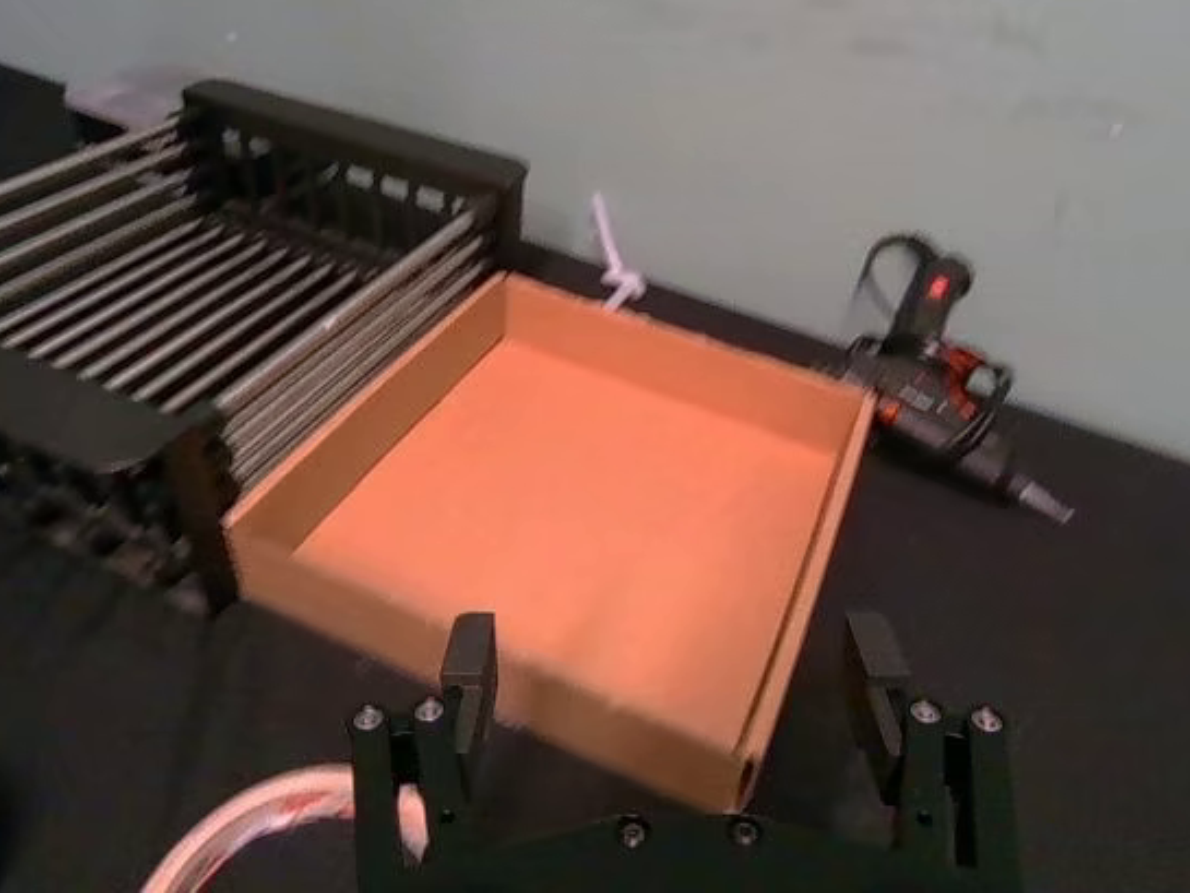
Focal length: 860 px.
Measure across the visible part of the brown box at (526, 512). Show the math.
Physical size: about 20.0 cm
Edges: (312, 441), (811, 608)
Size in pixels = sqrt((811 - 312)^2 + (608 - 441)^2) = 526 px
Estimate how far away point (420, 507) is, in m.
0.366
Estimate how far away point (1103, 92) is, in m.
0.388
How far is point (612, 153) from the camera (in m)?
0.514
